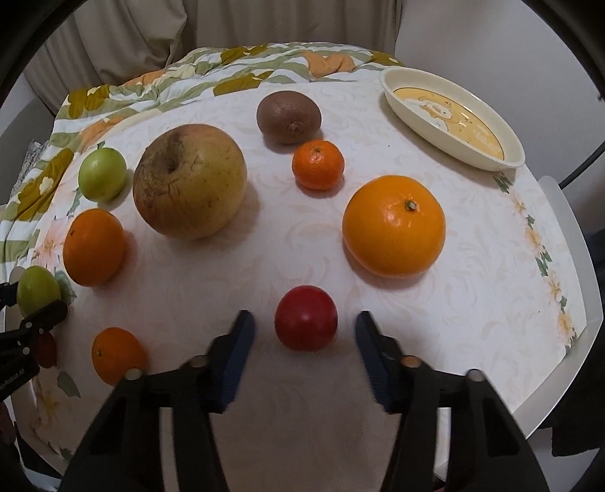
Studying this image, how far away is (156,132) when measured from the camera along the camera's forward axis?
7.96 inches

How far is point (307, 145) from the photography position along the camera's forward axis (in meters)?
0.141

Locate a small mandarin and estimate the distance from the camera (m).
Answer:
[318,165], 0.139 m

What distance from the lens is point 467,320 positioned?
0.123 meters

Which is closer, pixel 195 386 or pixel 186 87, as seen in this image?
pixel 195 386

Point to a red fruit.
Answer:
(305, 323)

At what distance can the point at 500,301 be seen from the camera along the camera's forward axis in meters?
0.128

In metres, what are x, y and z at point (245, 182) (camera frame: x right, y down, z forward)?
(-0.034, -0.044, 0.127)

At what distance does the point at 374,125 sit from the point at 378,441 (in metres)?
0.260

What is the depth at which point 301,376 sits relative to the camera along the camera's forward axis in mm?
113

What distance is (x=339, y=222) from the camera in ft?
0.494

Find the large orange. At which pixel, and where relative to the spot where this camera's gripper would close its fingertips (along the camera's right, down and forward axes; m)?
(393, 226), offset (0.040, -0.051, -0.029)

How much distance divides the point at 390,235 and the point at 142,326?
0.512ft

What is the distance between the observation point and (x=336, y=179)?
14.8cm

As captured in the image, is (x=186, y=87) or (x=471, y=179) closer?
(x=471, y=179)

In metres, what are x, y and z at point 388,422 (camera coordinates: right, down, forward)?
(0.048, 0.092, 0.100)

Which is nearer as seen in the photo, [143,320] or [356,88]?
[143,320]

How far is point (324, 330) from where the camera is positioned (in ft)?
0.334

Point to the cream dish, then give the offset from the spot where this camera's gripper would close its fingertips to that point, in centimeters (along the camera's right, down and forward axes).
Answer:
(452, 117), offset (19.2, -21.9, 8.5)

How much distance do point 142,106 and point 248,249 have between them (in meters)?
0.854

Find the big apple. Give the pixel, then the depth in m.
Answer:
(190,182), 0.099 m

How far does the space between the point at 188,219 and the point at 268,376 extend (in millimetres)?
92
